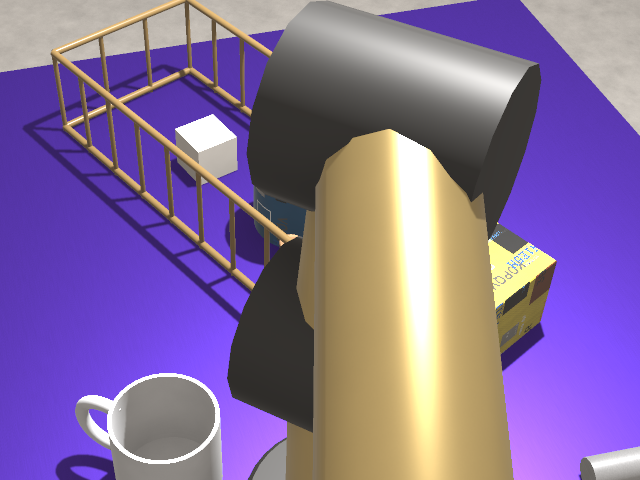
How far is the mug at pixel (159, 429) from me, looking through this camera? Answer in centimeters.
81.0 cm

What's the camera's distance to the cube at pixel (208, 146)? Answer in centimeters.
101.7 cm

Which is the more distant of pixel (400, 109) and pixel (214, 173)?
Pixel (214, 173)

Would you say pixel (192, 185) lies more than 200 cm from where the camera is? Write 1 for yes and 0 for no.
0

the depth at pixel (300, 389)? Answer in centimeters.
59.5 cm

